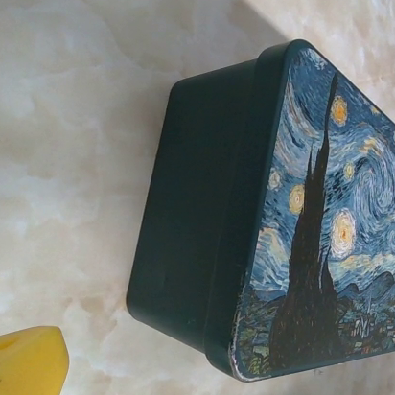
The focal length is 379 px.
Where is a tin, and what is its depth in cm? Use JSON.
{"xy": [335, 218], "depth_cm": 16.7}
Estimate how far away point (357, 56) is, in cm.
32.4
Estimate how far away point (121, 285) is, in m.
0.175
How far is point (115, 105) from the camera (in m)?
0.168
